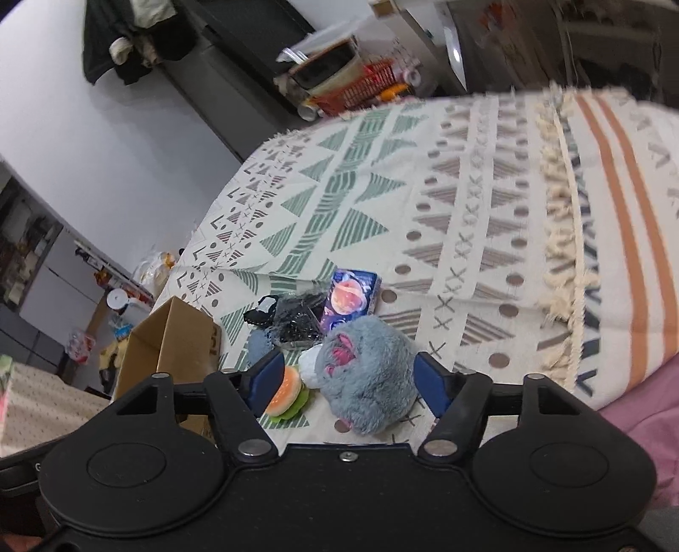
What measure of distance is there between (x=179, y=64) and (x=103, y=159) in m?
0.593

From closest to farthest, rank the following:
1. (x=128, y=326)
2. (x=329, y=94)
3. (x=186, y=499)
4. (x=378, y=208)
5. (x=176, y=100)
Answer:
(x=186, y=499)
(x=378, y=208)
(x=329, y=94)
(x=176, y=100)
(x=128, y=326)

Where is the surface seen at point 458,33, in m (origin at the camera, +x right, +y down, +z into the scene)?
(0.312, -0.700, 0.660)

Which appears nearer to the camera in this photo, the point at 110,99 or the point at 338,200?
the point at 338,200

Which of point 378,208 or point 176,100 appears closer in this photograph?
point 378,208

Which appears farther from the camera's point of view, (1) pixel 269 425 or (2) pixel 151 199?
(2) pixel 151 199

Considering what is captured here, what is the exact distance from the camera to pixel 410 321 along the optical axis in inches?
11.69

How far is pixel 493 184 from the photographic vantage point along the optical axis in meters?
0.342

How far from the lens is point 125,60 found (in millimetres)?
851

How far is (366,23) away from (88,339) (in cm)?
261.4

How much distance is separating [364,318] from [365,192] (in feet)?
0.760

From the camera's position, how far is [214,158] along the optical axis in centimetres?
158.4

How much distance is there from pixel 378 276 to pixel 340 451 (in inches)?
10.39

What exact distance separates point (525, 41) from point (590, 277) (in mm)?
666

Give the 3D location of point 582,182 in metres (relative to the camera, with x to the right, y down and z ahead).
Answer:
(0.262, -0.109, 0.272)

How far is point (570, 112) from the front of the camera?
0.329 metres

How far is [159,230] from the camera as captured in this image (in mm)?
1377

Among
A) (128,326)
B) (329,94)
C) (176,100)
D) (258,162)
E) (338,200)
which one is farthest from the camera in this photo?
(128,326)

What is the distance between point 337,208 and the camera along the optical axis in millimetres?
456

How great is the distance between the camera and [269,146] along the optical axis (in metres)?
0.736

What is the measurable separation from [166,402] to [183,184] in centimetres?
169.8

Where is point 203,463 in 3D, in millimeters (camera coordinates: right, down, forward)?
(-27, 34, 48)

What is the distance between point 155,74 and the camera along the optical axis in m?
1.167
